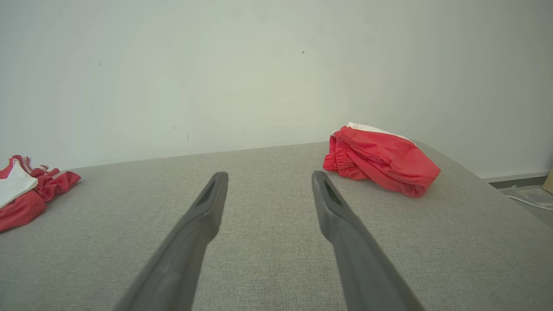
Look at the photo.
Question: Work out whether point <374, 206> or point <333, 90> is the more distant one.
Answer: point <333, 90>

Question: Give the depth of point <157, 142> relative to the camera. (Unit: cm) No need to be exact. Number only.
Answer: 67

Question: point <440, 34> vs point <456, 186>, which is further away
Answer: point <440, 34>

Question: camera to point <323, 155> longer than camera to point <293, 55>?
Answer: No.

